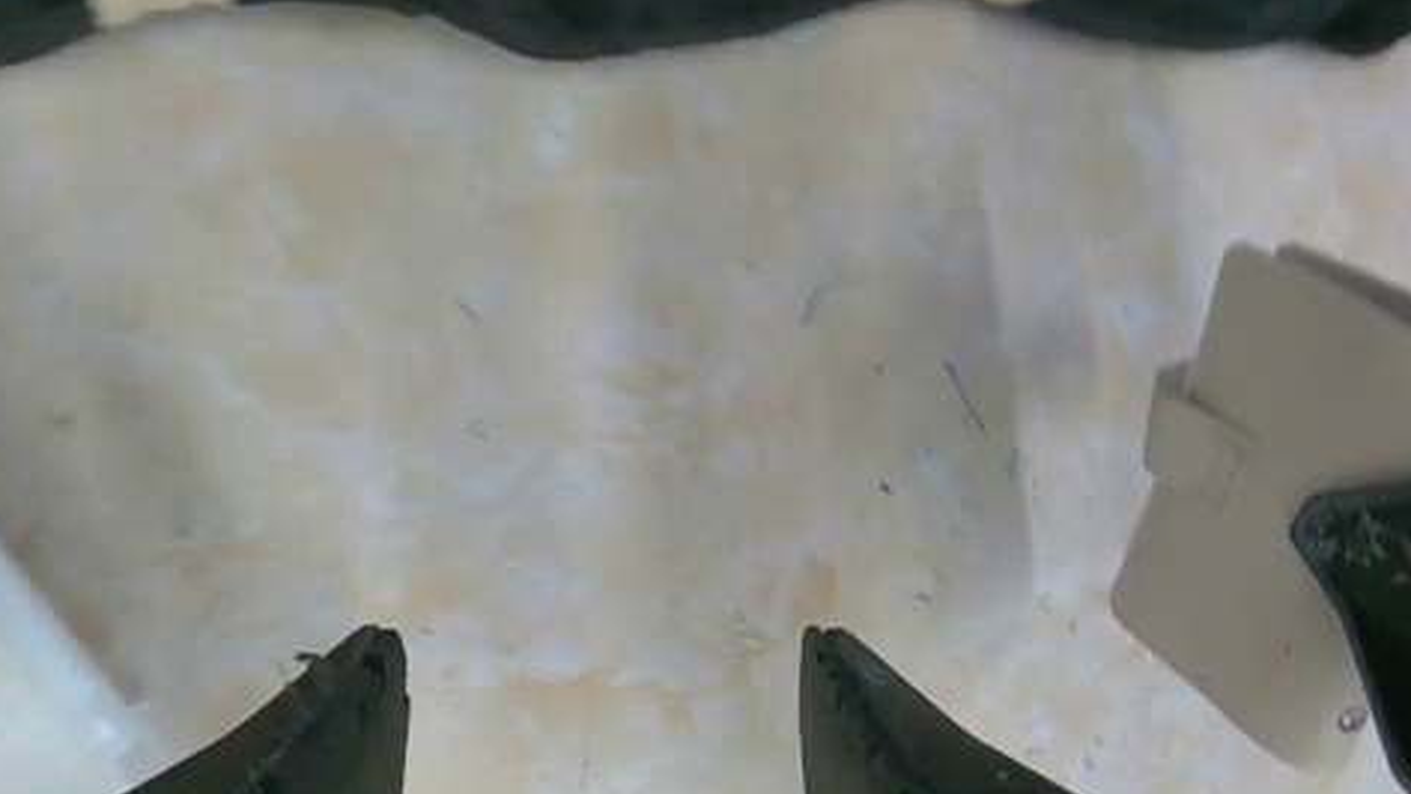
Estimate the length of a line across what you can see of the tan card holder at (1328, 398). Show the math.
Real size ≈ 10.8 cm
Opposite edges: (1206, 696), (1369, 276)
Size in the image = √((1369 − 1206)² + (696 − 276)²) = 451 px
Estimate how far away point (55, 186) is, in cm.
31.5
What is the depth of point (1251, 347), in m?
0.30
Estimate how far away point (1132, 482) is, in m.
0.41
